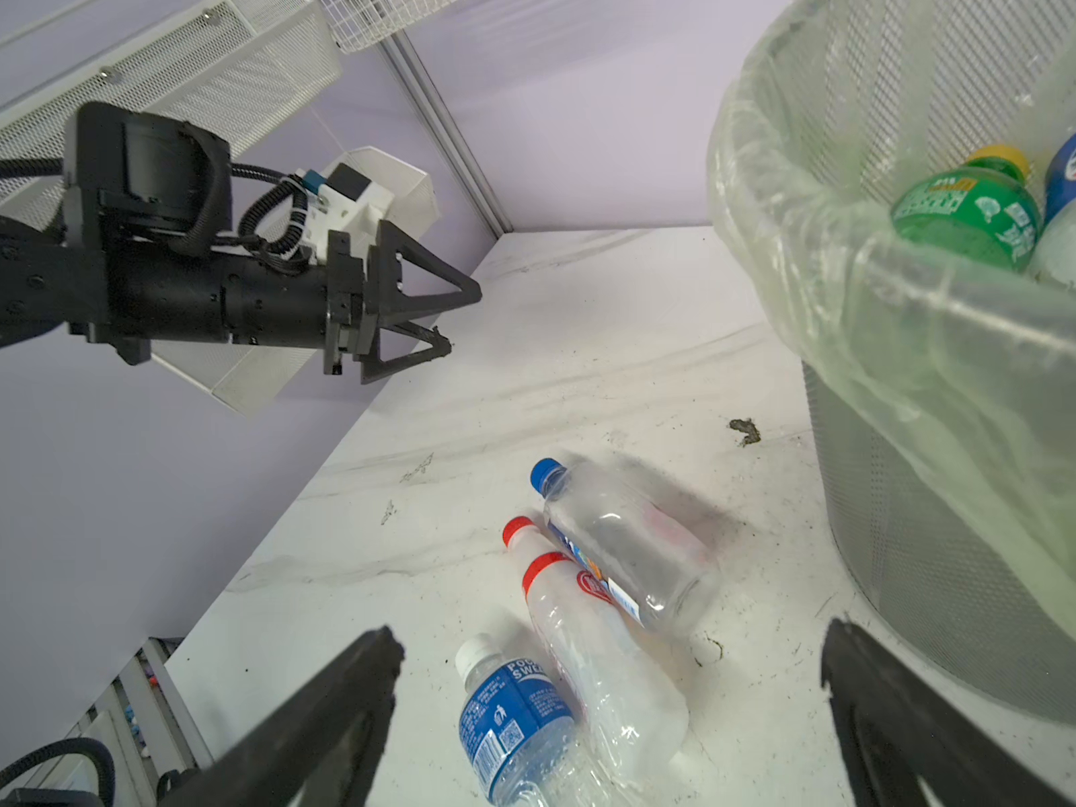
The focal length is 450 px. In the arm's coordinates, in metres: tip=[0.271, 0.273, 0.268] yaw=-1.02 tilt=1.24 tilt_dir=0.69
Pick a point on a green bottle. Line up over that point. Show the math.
Green bottle: pixel (969, 211)
Spot straight below the gripper: (766, 777)
Error right in the image ≈ 0.143 m
Error up in the image ≈ 0.150 m
Image right, in the arm's axes = (cos(yaw), sin(yaw)) = (cos(-1.02), sin(-1.02)) = (0.523, -0.852)
Image up, in the arm's axes = (-sin(yaw), cos(yaw)) = (0.852, 0.523)
Move = error right * image right + error up * image up = 0.143 * (0.523, -0.852) + 0.150 * (0.852, 0.523) = (0.203, -0.043) m
Target = tip + move = (0.271, 0.273) + (0.203, -0.043) = (0.474, 0.230) m
Length of the move = sqrt(0.203^2 + (-0.043)^2) = 0.208 m
Lined up already (within 0.02 m)? 0.208 >= 0.02, so no
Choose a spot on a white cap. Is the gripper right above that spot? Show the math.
White cap: pixel (480, 645)
Spot straight below the gripper: (766, 777)
Error right in the image ≈ -0.177 m
Error up in the image ≈ 0.069 m
Image right, in the arm's axes = (cos(yaw), sin(yaw)) = (cos(-1.02), sin(-1.02)) = (0.523, -0.852)
Image up, in the arm's axes = (-sin(yaw), cos(yaw)) = (0.852, 0.523)
Move = error right * image right + error up * image up = -0.177 * (0.523, -0.852) + 0.069 * (0.852, 0.523) = (-0.034, 0.187) m
Target = tip + move = (0.271, 0.273) + (-0.034, 0.187) = (0.237, 0.460) m
Length of the move = sqrt((-0.034)^2 + 0.187^2) = 0.190 m
Lined up (within 0.02 m)? 0.190 >= 0.02, so no
